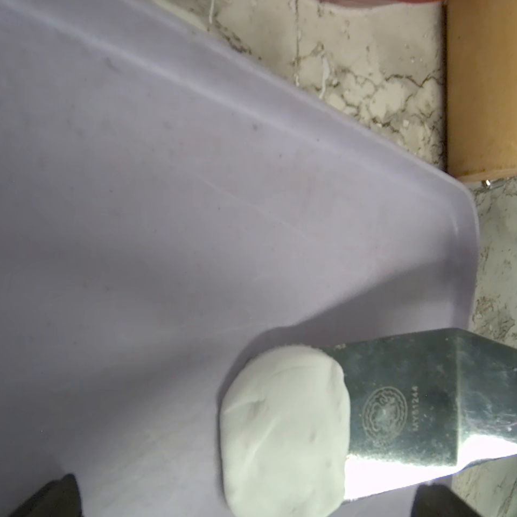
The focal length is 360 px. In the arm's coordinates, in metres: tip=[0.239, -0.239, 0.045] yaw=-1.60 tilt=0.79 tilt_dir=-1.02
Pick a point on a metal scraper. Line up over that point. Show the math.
Metal scraper: pixel (448, 402)
Spot straight below the gripper: (182, 453)
Error right in the picture ~ 0.089 m
Error up in the picture ~ 0.009 m
Picture right, in the arm's axes = (cos(yaw), sin(yaw)) = (cos(-1.60), sin(-1.60)) = (-0.029, -1.000)
Picture up, in the arm's axes = (-sin(yaw), cos(yaw)) = (1.000, -0.029)
Move = error right * picture right + error up * picture up = 0.089 * (-0.029, -1.000) + 0.009 * (1.000, -0.029) = (0.006, -0.089) m
Goal = tip + move = (0.239, -0.239) + (0.006, -0.089) = (0.245, -0.328) m
Length of the move = sqrt(0.006**2 + (-0.089)**2) = 0.089 m
Lined up to begin with (within 0.02 m)? 0.089 >= 0.02, so no
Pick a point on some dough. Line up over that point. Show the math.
Dough: pixel (281, 441)
Spot straight below the gripper: (182, 453)
Error right in the picture ~ 0.030 m
Error up in the picture ~ 0.001 m
Picture right, in the arm's axes = (cos(yaw), sin(yaw)) = (cos(-1.60), sin(-1.60)) = (-0.029, -1.000)
Picture up, in the arm's axes = (-sin(yaw), cos(yaw)) = (1.000, -0.029)
Move = error right * picture right + error up * picture up = 0.030 * (-0.029, -1.000) + 0.001 * (1.000, -0.029) = (0.000, -0.030) m
Goal = tip + move = (0.239, -0.239) + (0.000, -0.030) = (0.239, -0.269) m
Length of the move = sqrt(0.000**2 + (-0.030)**2) = 0.030 m
Lined up to begin with (within 0.02 m)? 0.030 >= 0.02, so no
